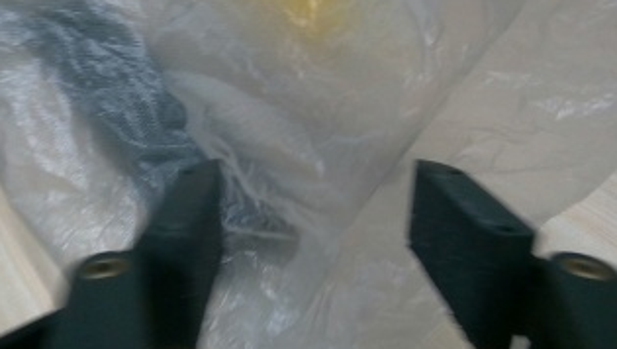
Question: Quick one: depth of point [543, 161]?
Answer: About 22.1 cm.

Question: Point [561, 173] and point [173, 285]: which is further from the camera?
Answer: Point [561, 173].

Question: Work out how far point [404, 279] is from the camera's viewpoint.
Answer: About 20.2 cm.

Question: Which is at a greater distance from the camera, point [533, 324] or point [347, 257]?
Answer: Point [347, 257].

